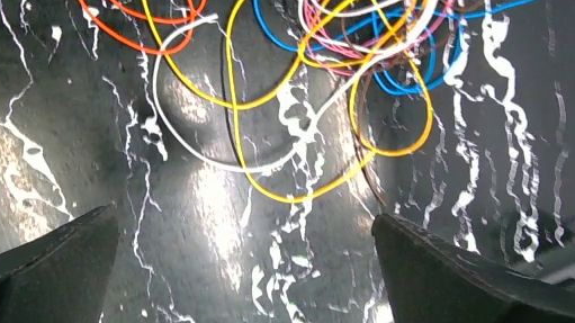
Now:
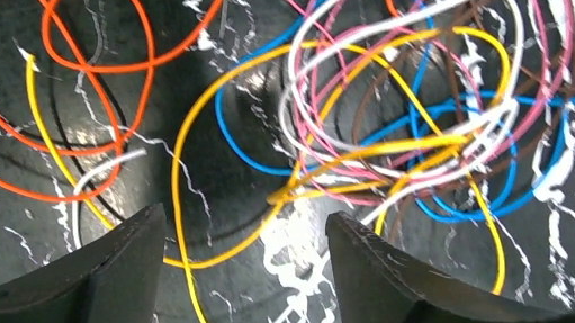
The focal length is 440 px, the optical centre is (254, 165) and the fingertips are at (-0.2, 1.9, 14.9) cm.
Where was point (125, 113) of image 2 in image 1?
out of view
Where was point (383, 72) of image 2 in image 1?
out of view
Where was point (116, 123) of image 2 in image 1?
[188, 2]
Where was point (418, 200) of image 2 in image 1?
[376, 76]
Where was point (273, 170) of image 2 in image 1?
[288, 47]
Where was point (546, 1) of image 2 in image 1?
out of view
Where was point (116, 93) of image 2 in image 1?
out of view
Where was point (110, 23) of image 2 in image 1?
out of view
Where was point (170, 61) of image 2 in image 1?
out of view
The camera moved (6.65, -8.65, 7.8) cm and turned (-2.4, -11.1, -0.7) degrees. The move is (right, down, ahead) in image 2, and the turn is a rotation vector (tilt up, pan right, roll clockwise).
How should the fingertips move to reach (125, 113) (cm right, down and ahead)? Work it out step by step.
In image 1: out of view, so can't triangulate
Estimated depth: about 17.4 cm
Right of the camera = (x - centre x) * depth / focal length = (125 - 254) * 17.4 / 440 = -5.1 cm
Down from the camera = (y - centre y) * depth / focal length = (113 - 165) * 17.4 / 440 = -2.1 cm
Offset = (right, down, depth) - fingertips = (-5.1, -2.1, 17.4) - (-0.2, 1.9, 14.9) = (-4.9, -4.0, 2.5) cm
Between the fingers? no
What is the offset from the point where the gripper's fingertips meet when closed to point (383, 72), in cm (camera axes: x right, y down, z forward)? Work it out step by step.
In image 1: out of view, so can't triangulate
Estimated depth: about 17.2 cm
Right of the camera = (x - centre x) * depth / focal length = (383 - 254) * 17.2 / 440 = 5.0 cm
Down from the camera = (y - centre y) * depth / focal length = (72 - 165) * 17.2 / 440 = -3.6 cm
Offset = (right, down, depth) - fingertips = (5.0, -3.6, 17.2) - (-0.2, 1.9, 14.9) = (5.2, -5.5, 2.3) cm
Between the fingers? no
